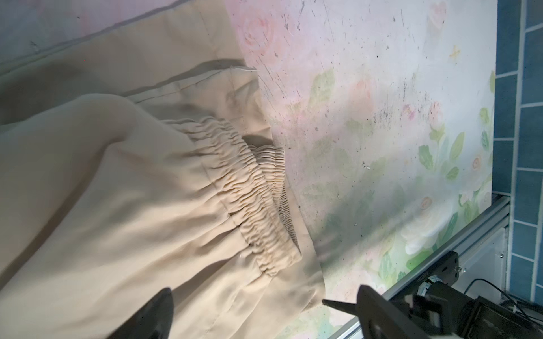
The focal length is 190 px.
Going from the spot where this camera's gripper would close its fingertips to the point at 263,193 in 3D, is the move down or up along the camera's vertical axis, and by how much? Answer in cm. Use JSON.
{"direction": "up", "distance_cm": 4.1}

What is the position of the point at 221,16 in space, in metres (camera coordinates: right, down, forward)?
(-0.040, -0.146, 0.177)

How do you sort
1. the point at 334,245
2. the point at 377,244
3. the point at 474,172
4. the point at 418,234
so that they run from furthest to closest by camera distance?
1. the point at 474,172
2. the point at 418,234
3. the point at 377,244
4. the point at 334,245

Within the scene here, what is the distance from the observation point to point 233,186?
0.176 metres

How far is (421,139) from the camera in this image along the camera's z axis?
31.8cm

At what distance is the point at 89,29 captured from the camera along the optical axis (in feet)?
0.478

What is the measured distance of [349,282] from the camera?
310 mm

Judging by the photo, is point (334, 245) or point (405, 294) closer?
point (334, 245)

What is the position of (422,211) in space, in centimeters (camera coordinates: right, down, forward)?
(29.4, 4.8, 35.4)

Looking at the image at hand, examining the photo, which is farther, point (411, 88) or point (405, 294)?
point (405, 294)

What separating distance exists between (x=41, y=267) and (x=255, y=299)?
173 mm

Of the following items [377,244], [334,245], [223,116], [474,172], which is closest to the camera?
[223,116]

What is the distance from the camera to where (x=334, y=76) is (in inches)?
9.21

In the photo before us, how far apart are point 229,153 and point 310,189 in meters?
0.123

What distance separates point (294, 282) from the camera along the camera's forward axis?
0.806 ft

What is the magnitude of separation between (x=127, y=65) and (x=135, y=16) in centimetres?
3.6

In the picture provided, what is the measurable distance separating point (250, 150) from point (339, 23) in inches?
6.99

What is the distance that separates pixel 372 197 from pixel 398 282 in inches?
7.61

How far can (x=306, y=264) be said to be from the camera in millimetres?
254

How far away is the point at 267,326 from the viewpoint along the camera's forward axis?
9.01 inches

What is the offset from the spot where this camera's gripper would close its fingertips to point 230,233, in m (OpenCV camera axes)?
(-0.032, -0.006, 0.087)

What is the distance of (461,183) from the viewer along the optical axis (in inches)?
15.29

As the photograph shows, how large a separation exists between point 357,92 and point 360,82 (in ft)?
0.040

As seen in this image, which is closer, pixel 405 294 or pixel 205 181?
pixel 205 181

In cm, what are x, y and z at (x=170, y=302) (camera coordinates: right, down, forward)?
(-4.3, 5.1, 8.7)

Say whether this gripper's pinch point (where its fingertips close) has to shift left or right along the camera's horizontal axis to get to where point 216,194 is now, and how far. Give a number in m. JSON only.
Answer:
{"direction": "left", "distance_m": 0.043}

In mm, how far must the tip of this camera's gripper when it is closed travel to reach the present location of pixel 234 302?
123
